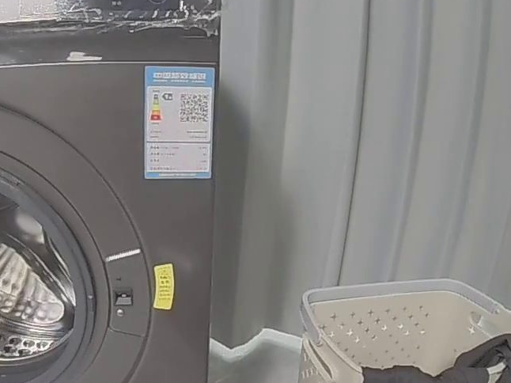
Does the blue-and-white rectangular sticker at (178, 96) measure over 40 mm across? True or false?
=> True
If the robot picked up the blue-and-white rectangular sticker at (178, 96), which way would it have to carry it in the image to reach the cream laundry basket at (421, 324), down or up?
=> Down
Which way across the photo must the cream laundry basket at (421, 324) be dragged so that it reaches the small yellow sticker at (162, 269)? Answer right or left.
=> Left
